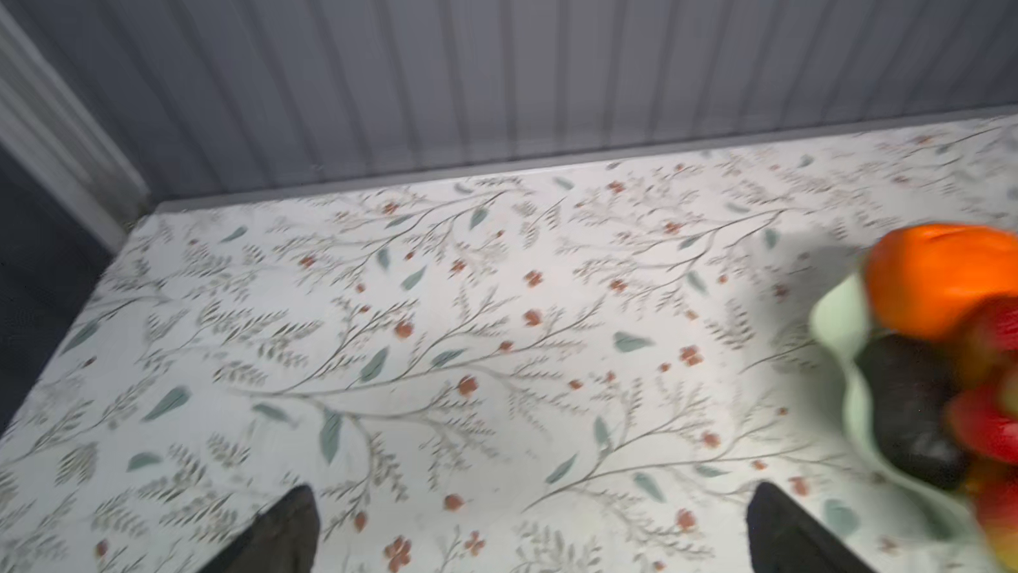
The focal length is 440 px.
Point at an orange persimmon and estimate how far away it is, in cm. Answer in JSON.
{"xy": [938, 267], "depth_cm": 25.8}
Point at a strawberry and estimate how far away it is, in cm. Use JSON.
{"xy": [998, 436], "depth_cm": 21.9}
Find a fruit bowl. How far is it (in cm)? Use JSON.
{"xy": [847, 331], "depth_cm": 28.3}
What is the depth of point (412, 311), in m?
0.369
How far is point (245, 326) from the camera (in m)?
0.363
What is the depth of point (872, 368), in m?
0.284
